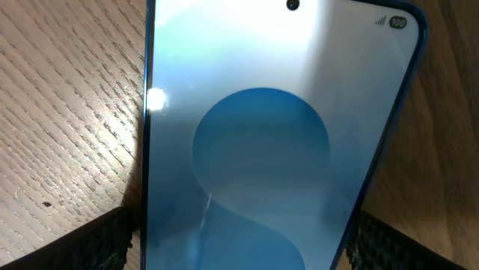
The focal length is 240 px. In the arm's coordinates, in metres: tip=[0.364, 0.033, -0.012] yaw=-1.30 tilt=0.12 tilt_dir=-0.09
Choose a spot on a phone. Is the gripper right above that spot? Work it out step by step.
Phone: at (278, 75)
Going straight down, the gripper lands at: (238, 221)
Error right in the picture ≈ 0.011 m
Error up in the picture ≈ 0.056 m
Picture right, in the arm's axes = (cos(yaw), sin(yaw)) = (cos(-1.30), sin(-1.30)) = (0.267, -0.964)
Picture up, in the arm's axes = (-sin(yaw), cos(yaw)) = (0.964, 0.267)
Move = error right × picture right + error up × picture up = 0.011 × (0.267, -0.964) + 0.056 × (0.964, 0.267) = (0.057, 0.004) m
Target = tip + move = (0.364, 0.033) + (0.057, 0.004) = (0.421, 0.037) m
Length of the move = √(0.057² + 0.004²) = 0.057 m
Lined up (within 0.02 m)? 0.057 ≥ 0.02, so no
